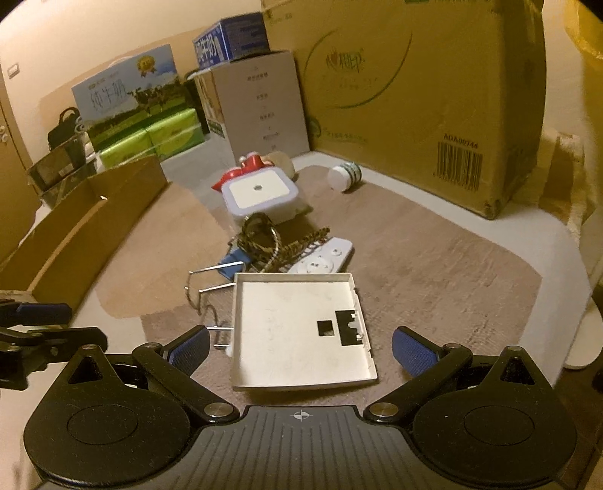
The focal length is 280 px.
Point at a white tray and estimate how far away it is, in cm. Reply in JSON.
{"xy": [301, 332], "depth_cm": 18.2}
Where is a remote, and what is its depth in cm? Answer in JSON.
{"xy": [320, 259], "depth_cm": 23.7}
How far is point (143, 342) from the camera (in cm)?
21.4
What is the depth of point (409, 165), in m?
0.306
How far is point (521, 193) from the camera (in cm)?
27.2
